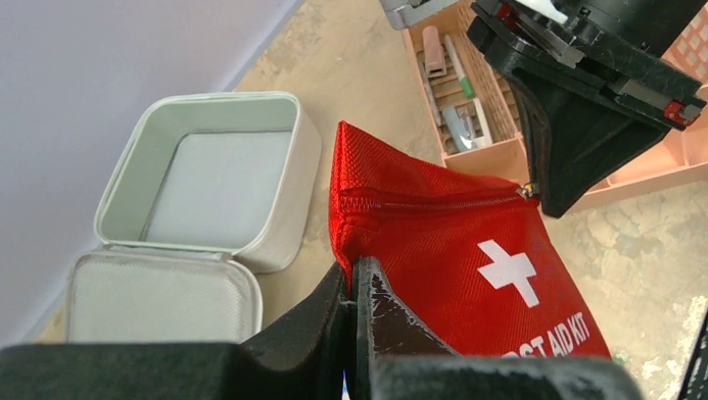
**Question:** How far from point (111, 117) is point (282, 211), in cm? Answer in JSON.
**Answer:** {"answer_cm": 31.0}

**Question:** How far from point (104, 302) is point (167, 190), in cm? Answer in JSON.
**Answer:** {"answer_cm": 19.2}

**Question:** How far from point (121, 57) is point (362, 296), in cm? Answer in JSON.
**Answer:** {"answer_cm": 63.5}

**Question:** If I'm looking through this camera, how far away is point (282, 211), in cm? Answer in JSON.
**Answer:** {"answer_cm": 51.7}

